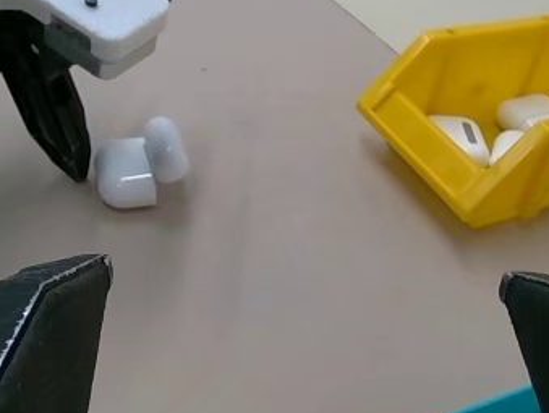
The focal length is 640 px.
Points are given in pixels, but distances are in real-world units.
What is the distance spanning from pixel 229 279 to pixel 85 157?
0.108 metres

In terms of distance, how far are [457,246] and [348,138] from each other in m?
0.112

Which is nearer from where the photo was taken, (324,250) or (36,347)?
(36,347)

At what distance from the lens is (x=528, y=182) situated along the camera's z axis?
14.00 inches

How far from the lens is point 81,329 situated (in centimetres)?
8.4

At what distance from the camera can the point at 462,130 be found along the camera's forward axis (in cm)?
41.9

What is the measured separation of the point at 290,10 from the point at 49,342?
55.2 cm

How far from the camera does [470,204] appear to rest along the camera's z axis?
13.63 inches

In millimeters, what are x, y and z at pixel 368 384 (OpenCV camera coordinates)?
(42, 79, 282)

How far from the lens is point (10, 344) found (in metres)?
0.065

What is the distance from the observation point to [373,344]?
0.301m

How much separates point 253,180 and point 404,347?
0.140 meters

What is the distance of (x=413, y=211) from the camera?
1.247 feet

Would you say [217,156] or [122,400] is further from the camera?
[217,156]

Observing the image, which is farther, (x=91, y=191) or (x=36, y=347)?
(x=91, y=191)

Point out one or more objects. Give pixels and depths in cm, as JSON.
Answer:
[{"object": "case", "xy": [135, 170], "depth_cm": 35.2}]

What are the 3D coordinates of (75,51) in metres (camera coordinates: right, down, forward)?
(-0.088, -0.068, 0.285)

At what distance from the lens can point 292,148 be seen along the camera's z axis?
41.7 centimetres
